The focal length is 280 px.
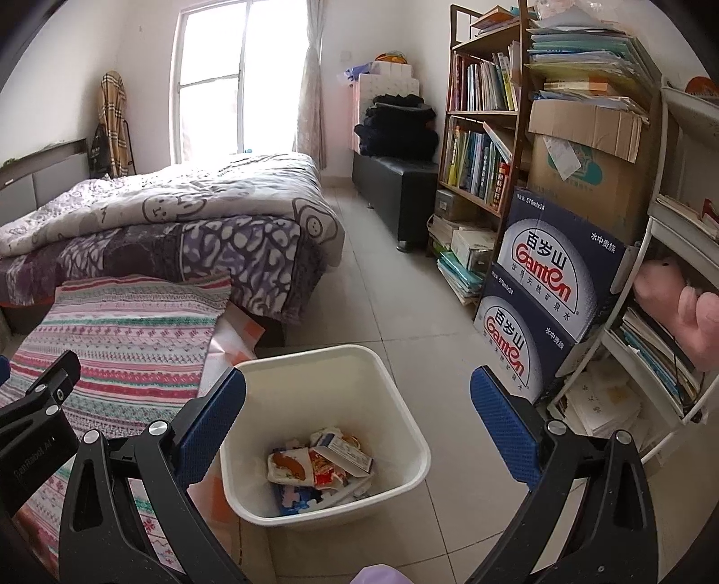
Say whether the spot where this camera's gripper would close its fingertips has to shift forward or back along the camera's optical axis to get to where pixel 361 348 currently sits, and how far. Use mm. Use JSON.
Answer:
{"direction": "forward", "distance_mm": 264}

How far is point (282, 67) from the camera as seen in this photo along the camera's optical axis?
5.955 feet

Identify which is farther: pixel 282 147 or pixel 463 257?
pixel 282 147

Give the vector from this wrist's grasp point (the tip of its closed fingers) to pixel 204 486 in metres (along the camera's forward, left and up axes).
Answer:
(0.079, 0.167, -0.170)

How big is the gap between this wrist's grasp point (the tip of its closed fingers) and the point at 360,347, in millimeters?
268

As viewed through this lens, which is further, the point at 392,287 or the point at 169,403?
the point at 392,287

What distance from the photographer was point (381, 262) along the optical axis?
1.206m

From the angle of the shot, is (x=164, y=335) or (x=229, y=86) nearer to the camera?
(x=164, y=335)

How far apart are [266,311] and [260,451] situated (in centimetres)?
28.1

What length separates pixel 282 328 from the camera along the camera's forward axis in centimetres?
71.2

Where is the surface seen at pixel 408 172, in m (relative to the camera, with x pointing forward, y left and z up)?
(1.080, -0.204, 0.512)

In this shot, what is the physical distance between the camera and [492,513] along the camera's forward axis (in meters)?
0.374

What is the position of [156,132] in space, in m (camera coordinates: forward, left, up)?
(1.807, 1.982, 1.571)

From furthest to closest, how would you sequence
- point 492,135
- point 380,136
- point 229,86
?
1. point 229,86
2. point 380,136
3. point 492,135

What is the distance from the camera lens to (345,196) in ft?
6.949

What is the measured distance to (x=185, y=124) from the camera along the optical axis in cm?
192.2

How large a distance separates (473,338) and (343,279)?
0.527 meters

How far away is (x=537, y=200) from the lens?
1.772 ft

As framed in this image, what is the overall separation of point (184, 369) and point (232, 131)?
2588 mm

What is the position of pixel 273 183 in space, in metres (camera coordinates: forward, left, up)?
(0.683, 0.233, 0.297)

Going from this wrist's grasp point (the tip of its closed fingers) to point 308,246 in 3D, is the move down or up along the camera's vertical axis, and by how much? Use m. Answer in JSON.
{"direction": "up", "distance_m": 0.147}

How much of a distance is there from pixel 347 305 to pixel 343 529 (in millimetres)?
683

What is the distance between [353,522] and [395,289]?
31.62 inches

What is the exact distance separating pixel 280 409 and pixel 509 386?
0.604 m

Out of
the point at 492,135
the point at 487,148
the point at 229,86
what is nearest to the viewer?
the point at 492,135

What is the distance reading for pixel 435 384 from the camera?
0.669m

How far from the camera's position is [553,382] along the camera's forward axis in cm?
51.5
